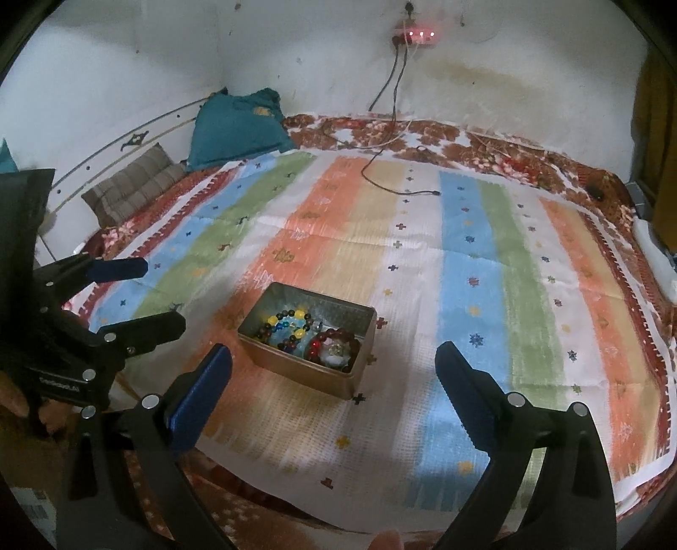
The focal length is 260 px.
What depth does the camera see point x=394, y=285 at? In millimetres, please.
401 millimetres

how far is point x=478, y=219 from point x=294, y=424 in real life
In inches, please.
21.3 inches

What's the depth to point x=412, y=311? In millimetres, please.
362 millimetres

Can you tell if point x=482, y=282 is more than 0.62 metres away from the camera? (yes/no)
No

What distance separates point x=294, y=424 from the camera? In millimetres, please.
251 millimetres

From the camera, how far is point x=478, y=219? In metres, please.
0.520 metres

